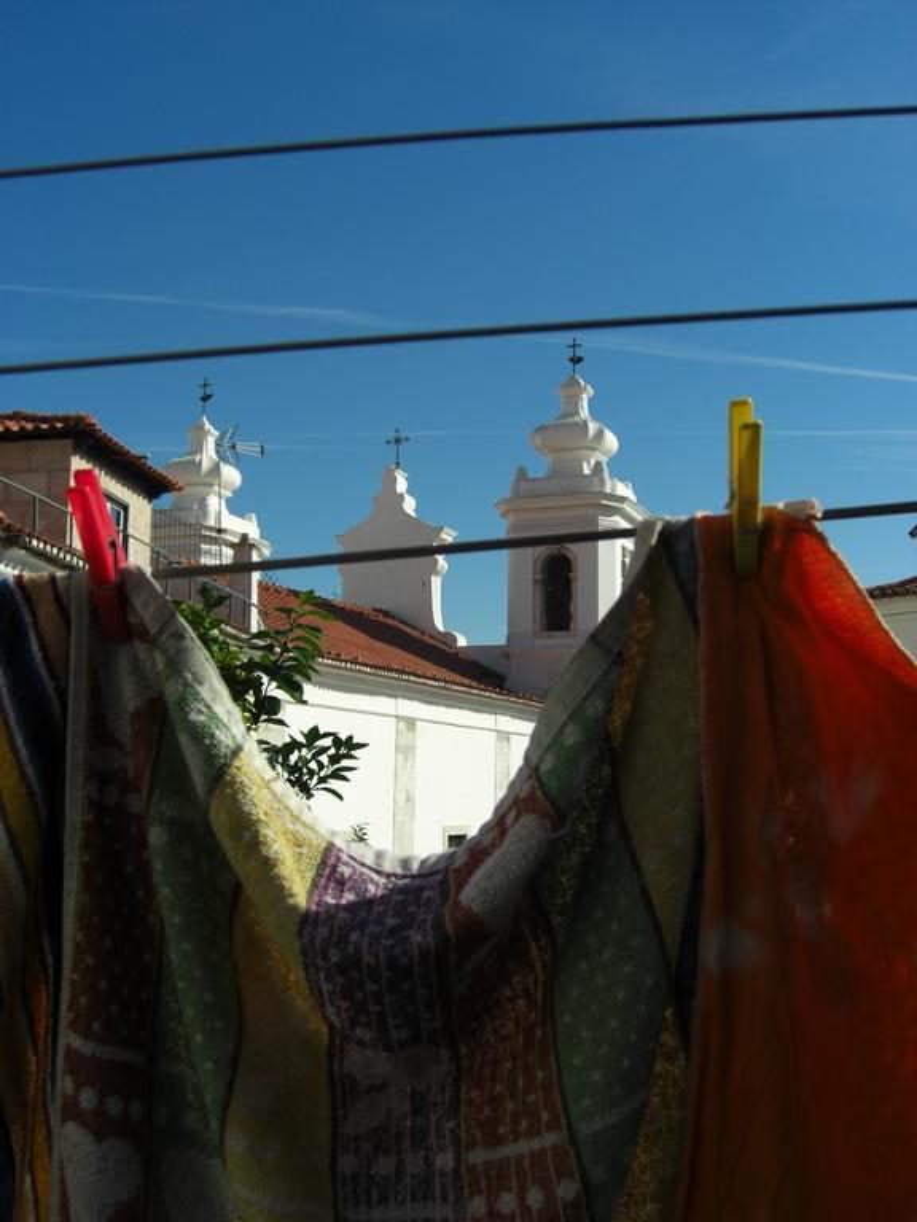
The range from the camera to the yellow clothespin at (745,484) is 87 centimeters.
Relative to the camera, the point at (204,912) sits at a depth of 88 centimeters.
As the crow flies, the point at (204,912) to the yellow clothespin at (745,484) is 28 centimeters.
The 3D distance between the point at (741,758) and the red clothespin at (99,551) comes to 28 centimeters.
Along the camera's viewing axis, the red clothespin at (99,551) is 88 centimeters out.
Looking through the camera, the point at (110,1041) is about 88 centimeters away.
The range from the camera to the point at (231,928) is 88 centimeters.
